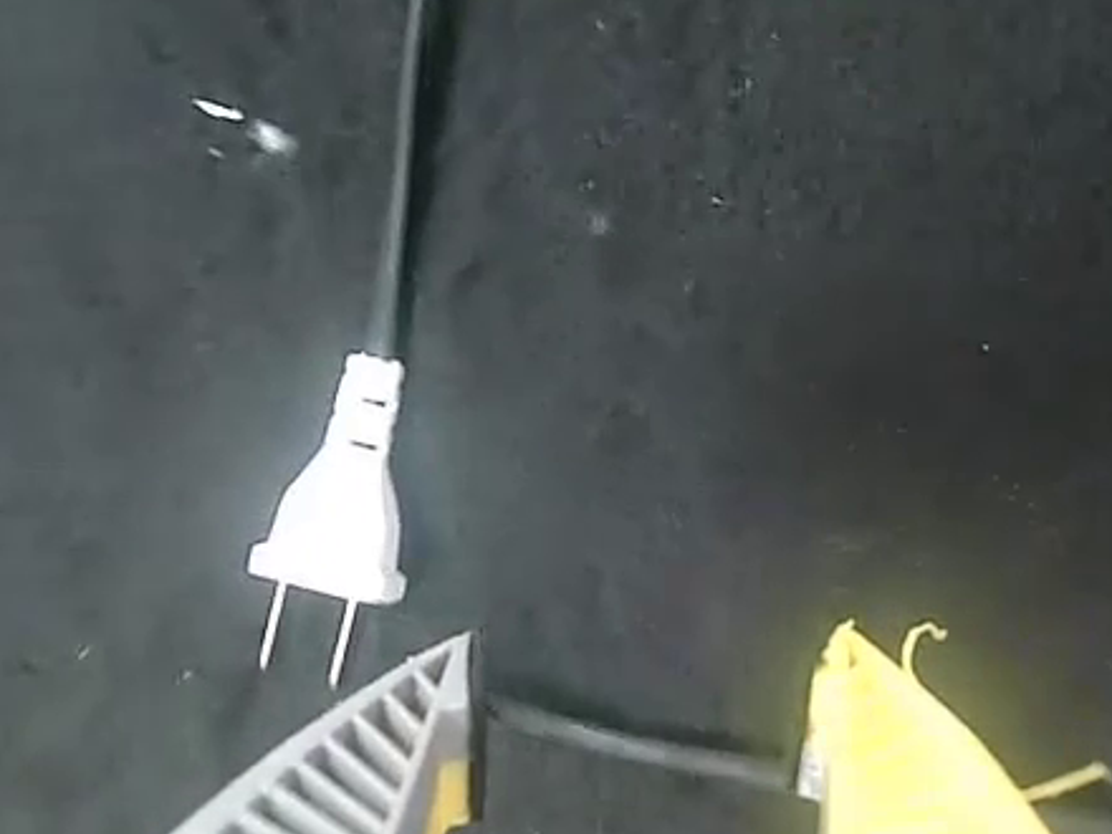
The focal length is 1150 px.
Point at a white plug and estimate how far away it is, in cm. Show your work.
Position in the image: (334, 529)
Edges: (273, 521), (397, 519)
Apparent size = √((397 - 273)² + (521 - 519)²) = 124 px
Physical size ≈ 1.9 cm
Depth = focal length × physical size / apparent size = 1150 × 1.9 / 124 = 17.6 cm
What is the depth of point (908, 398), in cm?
17.4
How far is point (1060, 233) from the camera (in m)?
0.167
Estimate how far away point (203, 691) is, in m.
0.203
